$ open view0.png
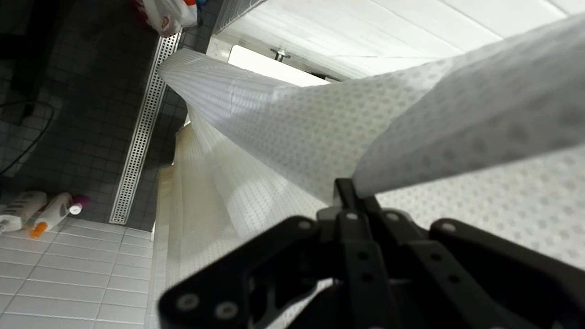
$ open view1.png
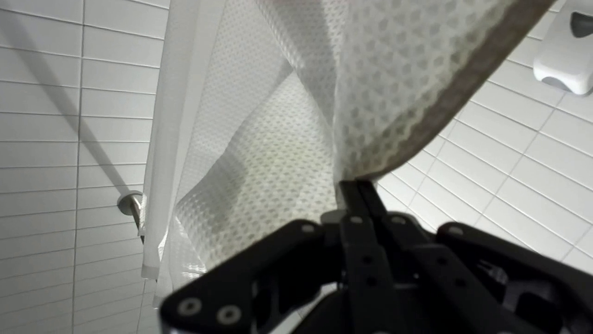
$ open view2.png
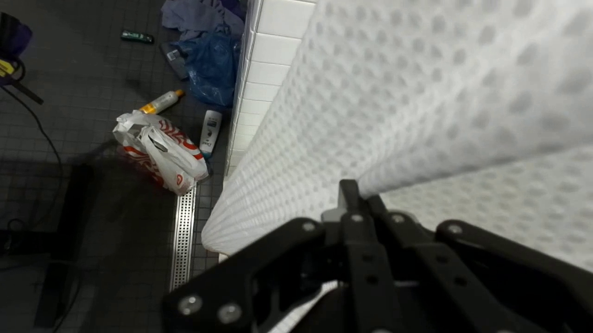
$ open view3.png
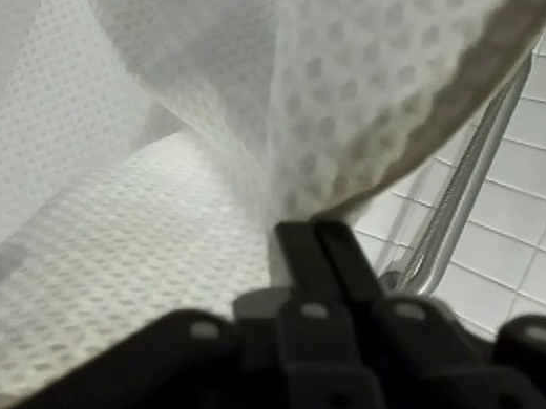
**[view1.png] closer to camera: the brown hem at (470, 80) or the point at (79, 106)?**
the brown hem at (470, 80)

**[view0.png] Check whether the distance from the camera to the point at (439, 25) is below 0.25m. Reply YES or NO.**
NO

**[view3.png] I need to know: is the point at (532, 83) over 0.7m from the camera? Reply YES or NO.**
YES

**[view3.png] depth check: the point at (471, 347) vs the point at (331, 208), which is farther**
the point at (331, 208)

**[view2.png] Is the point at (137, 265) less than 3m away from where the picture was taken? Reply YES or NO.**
YES

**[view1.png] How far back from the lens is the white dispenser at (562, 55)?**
0.83m

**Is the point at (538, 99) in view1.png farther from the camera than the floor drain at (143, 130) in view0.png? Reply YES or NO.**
NO

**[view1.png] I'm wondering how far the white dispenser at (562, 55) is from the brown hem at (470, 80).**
0.92m

